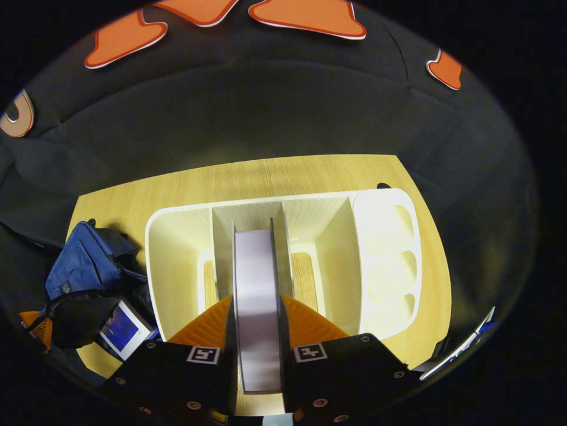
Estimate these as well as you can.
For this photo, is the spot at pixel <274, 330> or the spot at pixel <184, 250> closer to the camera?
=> the spot at pixel <274, 330>
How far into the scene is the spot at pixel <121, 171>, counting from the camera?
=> ~0.332 meters
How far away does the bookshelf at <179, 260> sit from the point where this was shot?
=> ~0.259 meters
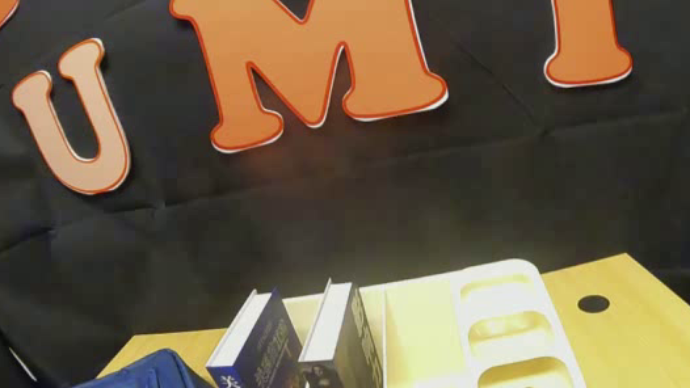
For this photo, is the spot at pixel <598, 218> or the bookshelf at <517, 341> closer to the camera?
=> the bookshelf at <517, 341>
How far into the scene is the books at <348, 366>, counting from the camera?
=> ~0.341 meters
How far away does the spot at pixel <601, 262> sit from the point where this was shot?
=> ~0.678 meters
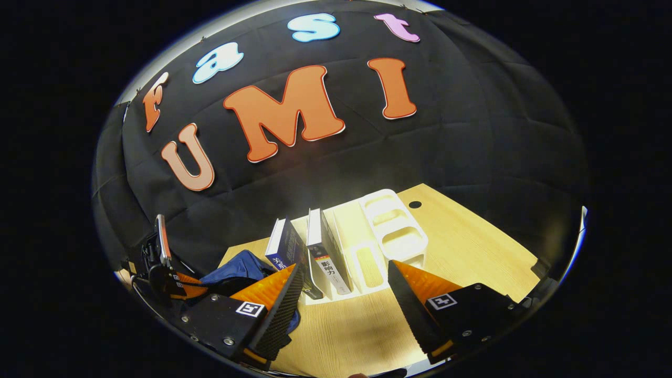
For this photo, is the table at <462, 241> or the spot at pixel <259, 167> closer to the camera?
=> the table at <462, 241>
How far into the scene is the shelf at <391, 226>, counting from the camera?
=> ~0.389 meters
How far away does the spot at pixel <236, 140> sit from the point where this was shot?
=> ~0.482 meters
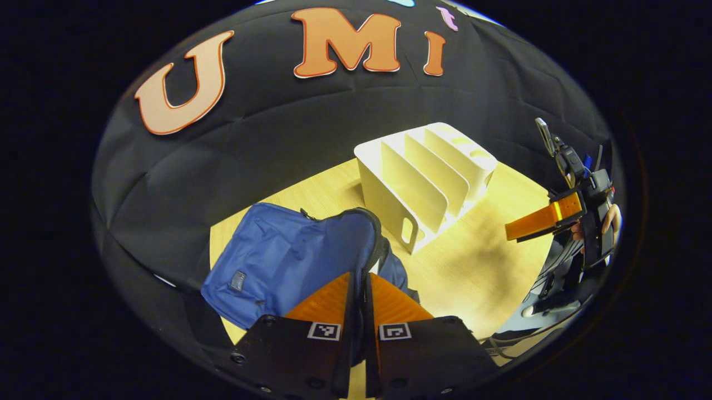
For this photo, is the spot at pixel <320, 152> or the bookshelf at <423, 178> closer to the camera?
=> the bookshelf at <423, 178>
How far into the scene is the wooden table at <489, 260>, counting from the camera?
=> ~0.311 meters
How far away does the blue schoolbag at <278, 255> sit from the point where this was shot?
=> ~0.327 meters
